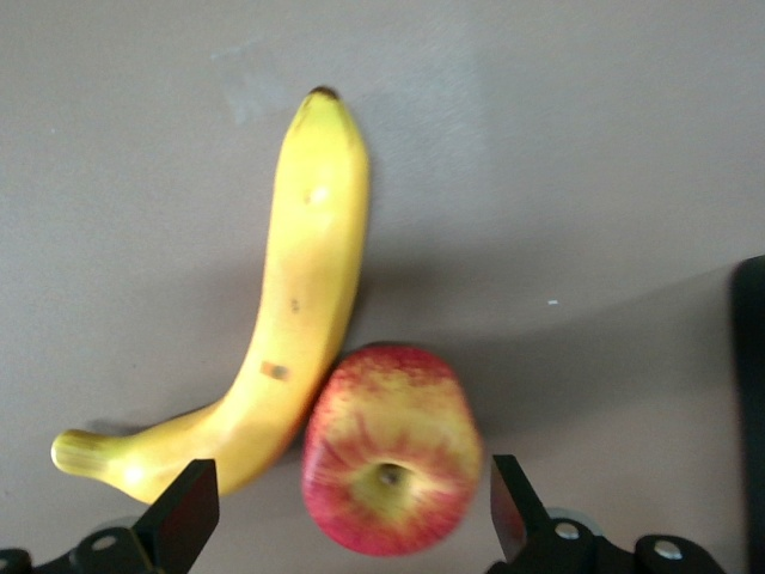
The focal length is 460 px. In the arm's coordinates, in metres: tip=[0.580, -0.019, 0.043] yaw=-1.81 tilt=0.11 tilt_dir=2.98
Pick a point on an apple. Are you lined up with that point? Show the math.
Apple: pixel (391, 449)
Where the gripper would land: (357, 467)
Offset right in the image ≈ 0.012 m
Offset up in the image ≈ 0.012 m
Image right, in the arm's axes = (cos(yaw), sin(yaw)) = (cos(-1.81), sin(-1.81)) = (-0.237, -0.972)
Image up, in the arm's axes = (-sin(yaw), cos(yaw)) = (0.972, -0.237)
Move = offset right × image right + offset up × image up = 0.012 × (-0.237, -0.972) + 0.012 × (0.972, -0.237) = (0.009, -0.015) m
New position = tip + move = (0.580, -0.019) + (0.009, -0.015) = (0.589, -0.034) m
Distance to move = √(0.009² + (-0.015)²) = 0.017 m
Lined up (within 0.02 m)? 0.017 < 0.02, so yes
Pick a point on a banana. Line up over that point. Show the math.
Banana: pixel (287, 323)
Where the gripper would land: (357, 467)
Offset right in the image ≈ -0.025 m
Offset up in the image ≈ 0.048 m
Image right, in the arm's axes = (cos(yaw), sin(yaw)) = (cos(-1.81), sin(-1.81)) = (-0.237, -0.972)
Image up, in the arm's axes = (-sin(yaw), cos(yaw)) = (0.972, -0.237)
Move = offset right × image right + offset up × image up = -0.025 × (-0.237, -0.972) + 0.048 × (0.972, -0.237) = (0.053, 0.013) m
New position = tip + move = (0.580, -0.019) + (0.053, 0.013) = (0.633, -0.006) m
Distance to move = √(0.053² + 0.013²) = 0.055 m
Lined up before moving (within 0.02 m)? 0.055 ≥ 0.02, so no
